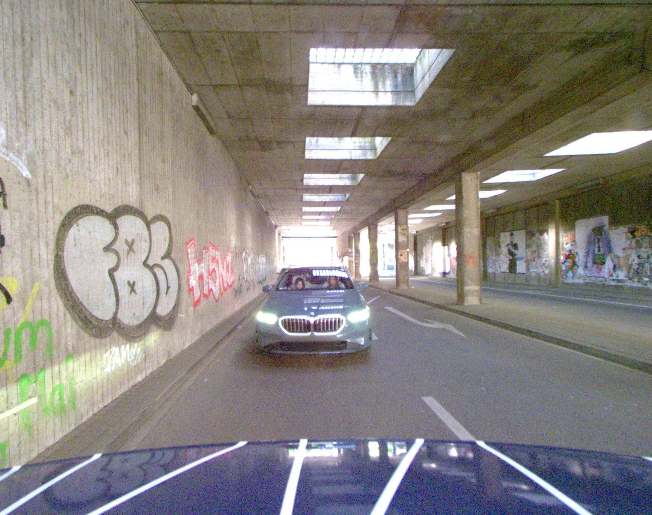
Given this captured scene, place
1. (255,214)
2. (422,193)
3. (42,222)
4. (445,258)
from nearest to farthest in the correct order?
(42,222), (422,193), (255,214), (445,258)

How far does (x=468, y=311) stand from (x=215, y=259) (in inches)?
293

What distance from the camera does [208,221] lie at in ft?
25.7

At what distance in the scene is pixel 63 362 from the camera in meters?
2.88

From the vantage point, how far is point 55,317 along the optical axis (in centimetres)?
279

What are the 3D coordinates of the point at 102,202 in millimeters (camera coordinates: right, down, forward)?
(-2440, -595, 3597)

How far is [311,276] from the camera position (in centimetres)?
718

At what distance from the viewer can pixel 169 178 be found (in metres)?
5.48

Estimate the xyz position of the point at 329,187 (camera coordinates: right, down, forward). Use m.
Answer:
(0.09, -2.99, 14.95)

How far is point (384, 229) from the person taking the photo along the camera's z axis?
3530 cm

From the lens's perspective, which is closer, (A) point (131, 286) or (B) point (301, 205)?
(A) point (131, 286)

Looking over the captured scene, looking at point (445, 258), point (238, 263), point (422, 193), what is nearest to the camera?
point (238, 263)

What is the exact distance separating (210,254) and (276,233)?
2246 centimetres

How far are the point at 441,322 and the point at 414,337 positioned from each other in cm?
187

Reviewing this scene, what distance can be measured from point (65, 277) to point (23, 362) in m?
0.81

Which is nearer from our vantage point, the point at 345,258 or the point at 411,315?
the point at 411,315

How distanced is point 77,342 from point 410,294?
14.1 m

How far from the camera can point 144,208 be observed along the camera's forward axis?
459 centimetres

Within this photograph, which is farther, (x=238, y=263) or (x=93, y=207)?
(x=238, y=263)

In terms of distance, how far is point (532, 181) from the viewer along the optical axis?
15562mm

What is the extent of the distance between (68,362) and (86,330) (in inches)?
14.7

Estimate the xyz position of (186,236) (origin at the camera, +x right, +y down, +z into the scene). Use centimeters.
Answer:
(-266, -39, 633)

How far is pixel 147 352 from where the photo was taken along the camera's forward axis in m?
4.50
